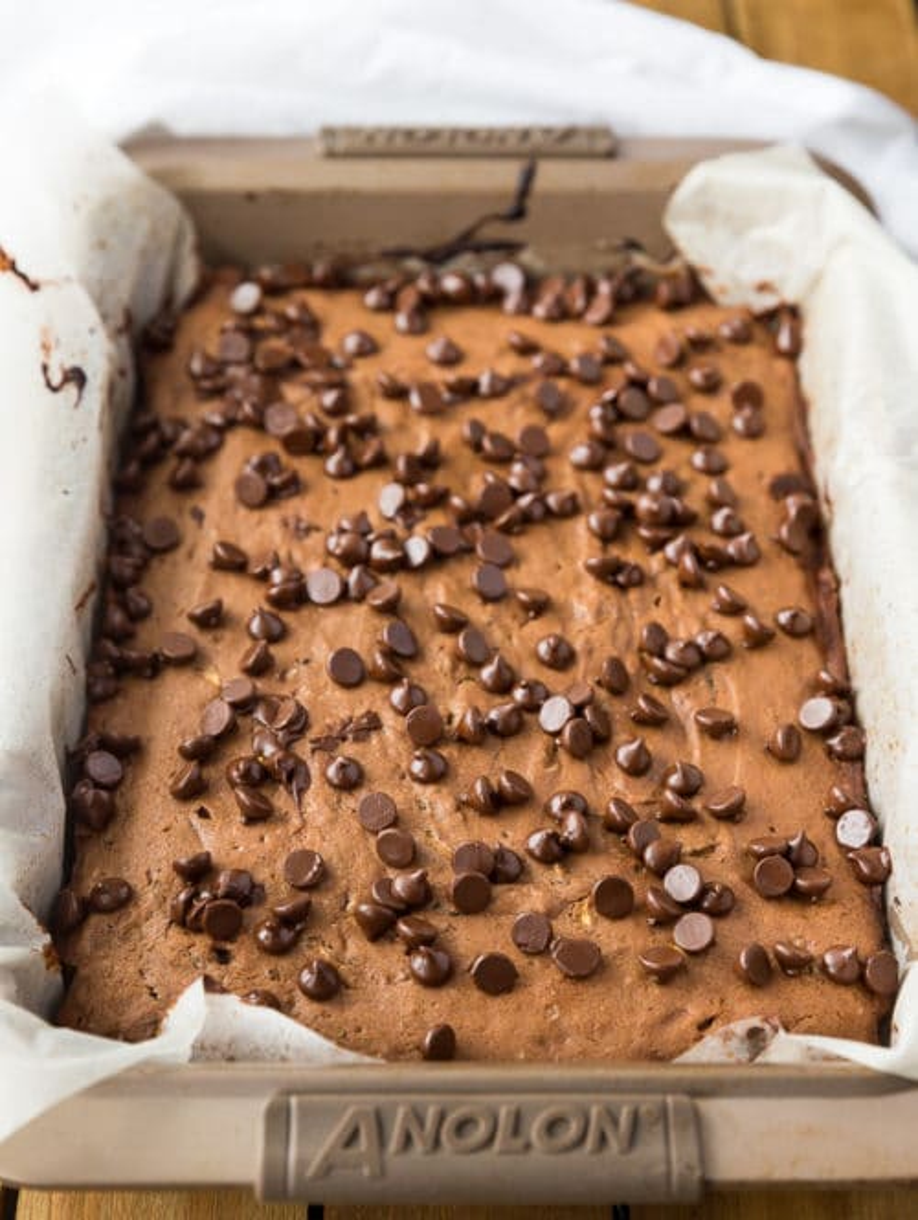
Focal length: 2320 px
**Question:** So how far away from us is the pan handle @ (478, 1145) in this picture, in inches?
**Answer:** roughly 23.4 in

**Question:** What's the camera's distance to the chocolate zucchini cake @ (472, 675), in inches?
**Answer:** roughly 27.9 in

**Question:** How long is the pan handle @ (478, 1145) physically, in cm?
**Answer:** roughly 11.1 cm

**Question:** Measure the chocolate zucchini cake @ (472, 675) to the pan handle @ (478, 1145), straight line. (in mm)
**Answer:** roughly 164 mm

